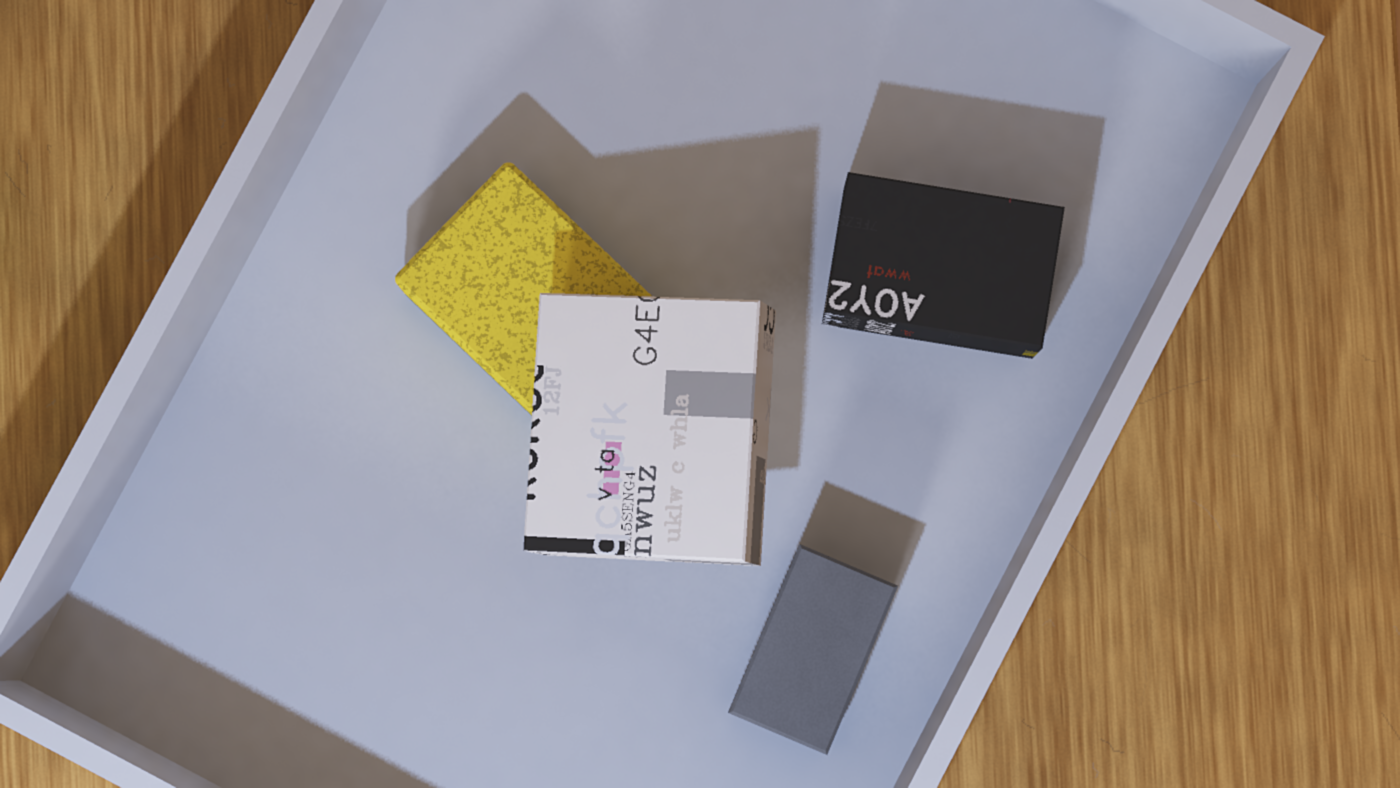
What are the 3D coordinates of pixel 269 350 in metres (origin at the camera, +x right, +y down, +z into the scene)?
(-0.150, -0.015, 1.191)

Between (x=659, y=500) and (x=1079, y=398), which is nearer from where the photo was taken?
(x=659, y=500)

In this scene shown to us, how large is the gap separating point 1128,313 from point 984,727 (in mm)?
152

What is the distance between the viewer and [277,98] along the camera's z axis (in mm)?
1125

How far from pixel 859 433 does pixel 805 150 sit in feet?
0.331

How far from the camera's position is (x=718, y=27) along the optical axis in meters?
1.199

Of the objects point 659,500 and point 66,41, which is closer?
point 659,500

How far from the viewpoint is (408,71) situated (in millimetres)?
1198

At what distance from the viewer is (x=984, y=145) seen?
119.5 cm

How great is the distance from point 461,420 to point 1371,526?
31.8 cm

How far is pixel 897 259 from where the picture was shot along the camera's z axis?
1151 mm

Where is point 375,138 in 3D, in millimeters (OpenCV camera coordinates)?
(-114, -89, 1197)

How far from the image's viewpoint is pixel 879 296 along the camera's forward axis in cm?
115.0

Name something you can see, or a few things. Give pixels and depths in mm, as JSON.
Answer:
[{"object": "block", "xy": [813, 649], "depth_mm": 1147}]

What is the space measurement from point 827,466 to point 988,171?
4.63 inches

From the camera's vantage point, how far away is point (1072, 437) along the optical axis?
3.893 feet

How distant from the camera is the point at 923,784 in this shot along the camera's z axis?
1.106 meters

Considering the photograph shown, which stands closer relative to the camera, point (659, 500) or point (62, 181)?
point (659, 500)
